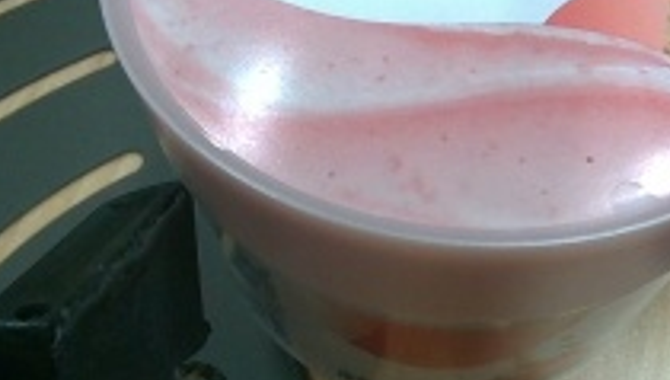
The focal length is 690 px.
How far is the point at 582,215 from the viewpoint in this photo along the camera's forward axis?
2.39 inches

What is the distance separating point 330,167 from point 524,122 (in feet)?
0.063

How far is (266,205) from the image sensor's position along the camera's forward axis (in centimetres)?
6.6

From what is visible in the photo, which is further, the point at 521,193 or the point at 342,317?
the point at 342,317

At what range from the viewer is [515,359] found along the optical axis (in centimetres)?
8.7

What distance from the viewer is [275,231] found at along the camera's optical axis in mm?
70

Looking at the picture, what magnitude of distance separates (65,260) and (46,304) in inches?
0.42

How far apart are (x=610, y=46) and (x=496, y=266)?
0.085 feet

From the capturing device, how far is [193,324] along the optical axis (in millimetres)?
93

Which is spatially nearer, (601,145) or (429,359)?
(601,145)

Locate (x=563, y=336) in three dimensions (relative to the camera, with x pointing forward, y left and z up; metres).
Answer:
(0.084, -0.029, -0.018)

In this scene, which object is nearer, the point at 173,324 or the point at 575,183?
the point at 575,183

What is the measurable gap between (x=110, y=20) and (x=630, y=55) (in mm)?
54

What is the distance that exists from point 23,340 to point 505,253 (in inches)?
1.74

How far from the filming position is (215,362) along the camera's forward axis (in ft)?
0.528

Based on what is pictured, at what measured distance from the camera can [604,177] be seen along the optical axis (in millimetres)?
62

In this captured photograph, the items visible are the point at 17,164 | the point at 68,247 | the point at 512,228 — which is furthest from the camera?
the point at 17,164

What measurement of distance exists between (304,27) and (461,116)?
0.061 feet

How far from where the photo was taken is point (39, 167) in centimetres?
19.6

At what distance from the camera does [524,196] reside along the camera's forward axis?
0.062 m

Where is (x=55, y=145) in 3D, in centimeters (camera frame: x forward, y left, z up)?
(19.9, 7.7, 1.2)

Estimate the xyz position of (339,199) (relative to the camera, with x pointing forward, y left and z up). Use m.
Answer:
(0.063, -0.001, -0.001)

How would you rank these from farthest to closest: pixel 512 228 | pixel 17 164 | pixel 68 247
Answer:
1. pixel 17 164
2. pixel 68 247
3. pixel 512 228
